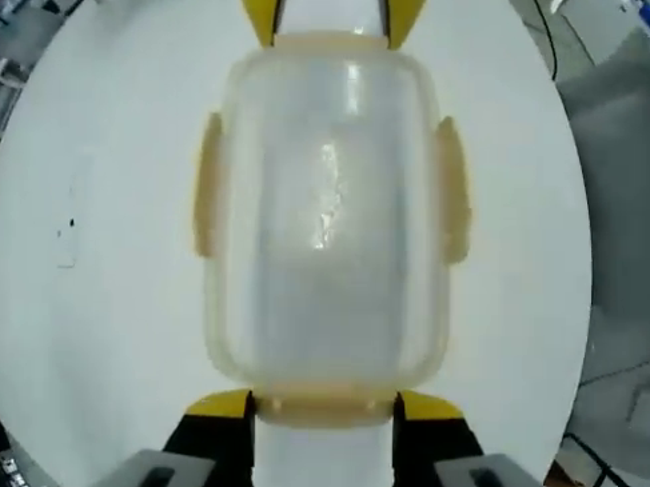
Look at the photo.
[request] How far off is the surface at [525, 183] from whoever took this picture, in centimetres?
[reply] ~20.8 cm
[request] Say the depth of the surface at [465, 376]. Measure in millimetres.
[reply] ~191 mm
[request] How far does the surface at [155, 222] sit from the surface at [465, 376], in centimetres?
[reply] ~30.5 cm
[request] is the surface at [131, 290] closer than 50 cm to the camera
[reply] yes
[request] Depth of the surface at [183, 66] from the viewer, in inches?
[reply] ~10.1 in
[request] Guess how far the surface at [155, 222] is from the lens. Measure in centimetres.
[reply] ~23.0 cm
